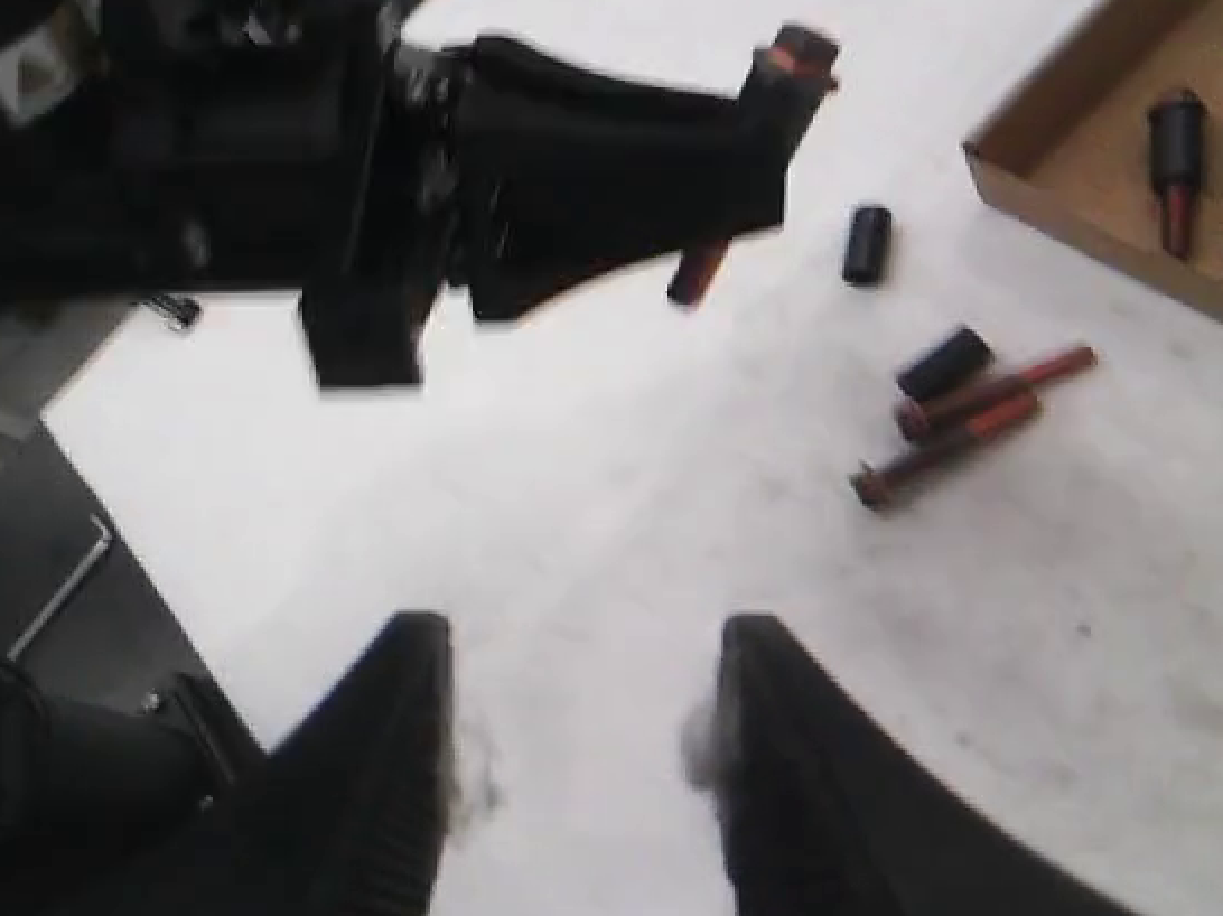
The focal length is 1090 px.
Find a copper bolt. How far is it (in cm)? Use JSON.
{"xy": [919, 419], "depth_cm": 42.6}
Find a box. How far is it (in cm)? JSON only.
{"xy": [1208, 16], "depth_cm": 46.4}
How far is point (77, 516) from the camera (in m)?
0.672
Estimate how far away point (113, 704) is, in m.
0.580
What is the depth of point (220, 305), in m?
0.711
